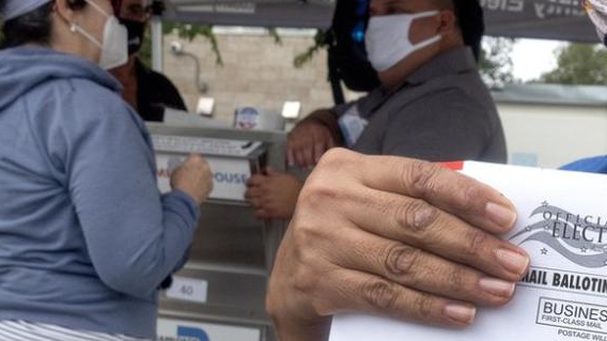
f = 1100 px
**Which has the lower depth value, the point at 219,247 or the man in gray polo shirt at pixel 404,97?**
The man in gray polo shirt at pixel 404,97.

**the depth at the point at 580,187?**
82.9 centimetres.

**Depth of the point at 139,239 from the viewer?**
154.2 centimetres.

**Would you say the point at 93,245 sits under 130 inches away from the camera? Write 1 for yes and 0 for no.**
1

